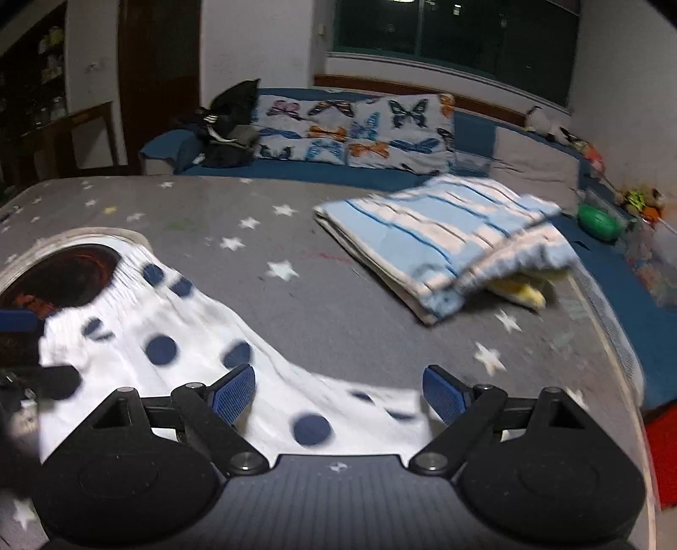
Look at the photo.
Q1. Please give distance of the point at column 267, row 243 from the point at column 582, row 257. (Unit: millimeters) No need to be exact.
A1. Approx. 1254 mm

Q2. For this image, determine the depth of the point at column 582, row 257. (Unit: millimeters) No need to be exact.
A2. Approx. 990 mm

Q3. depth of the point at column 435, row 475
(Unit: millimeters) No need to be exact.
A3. Approx. 53 mm

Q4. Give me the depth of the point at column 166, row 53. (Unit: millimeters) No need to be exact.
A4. Approx. 1546 mm

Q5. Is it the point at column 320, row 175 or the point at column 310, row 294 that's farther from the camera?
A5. The point at column 320, row 175

